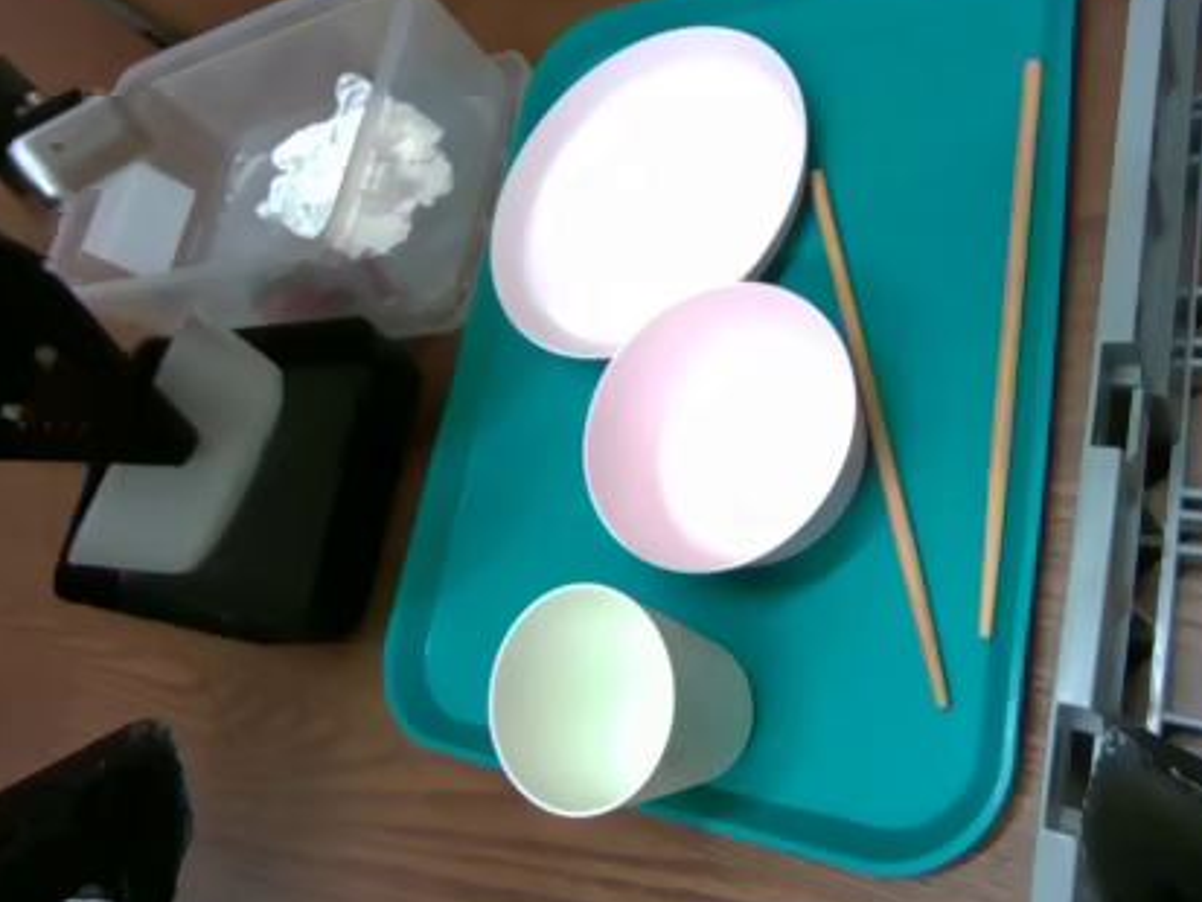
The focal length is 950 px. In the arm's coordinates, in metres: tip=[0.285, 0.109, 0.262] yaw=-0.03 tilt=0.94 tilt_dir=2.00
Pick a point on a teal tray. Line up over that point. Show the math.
Teal tray: at (909, 16)
Spot straight below the gripper: (1052, 800)
Offset right in the picture ≈ -0.013 m
Offset up in the picture ≈ 0.345 m
Picture right, in the arm's axes = (cos(yaw), sin(yaw)) = (cos(-0.03), sin(-0.03)) = (1.000, -0.030)
Picture up, in the arm's axes = (-sin(yaw), cos(yaw)) = (0.030, 1.000)
Move = offset right × picture right + offset up × picture up = -0.013 × (1.000, -0.030) + 0.345 × (0.030, 1.000) = (-0.003, 0.345) m
Target = tip + move = (0.285, 0.109) + (-0.003, 0.345) = (0.282, 0.454) m
Distance to move = √((-0.003)² + 0.345²) = 0.345 m
Already lined up (within 0.02 m)? 0.345 ≥ 0.02, so no
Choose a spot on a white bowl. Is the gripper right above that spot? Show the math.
White bowl: at (720, 437)
Spot straight below the gripper: (1052, 800)
Offset right in the picture ≈ -0.112 m
Offset up in the picture ≈ 0.146 m
Picture right, in the arm's axes = (cos(yaw), sin(yaw)) = (cos(-0.03), sin(-0.03)) = (1.000, -0.030)
Picture up, in the arm's axes = (-sin(yaw), cos(yaw)) = (0.030, 1.000)
Move = offset right × picture right + offset up × picture up = -0.112 × (1.000, -0.030) + 0.146 × (0.030, 1.000) = (-0.108, 0.149) m
Target = tip + move = (0.285, 0.109) + (-0.108, 0.149) = (0.177, 0.258) m
Distance to move = √((-0.108)² + 0.149²) = 0.184 m
Lined up (within 0.02 m)? 0.184 ≥ 0.02, so no
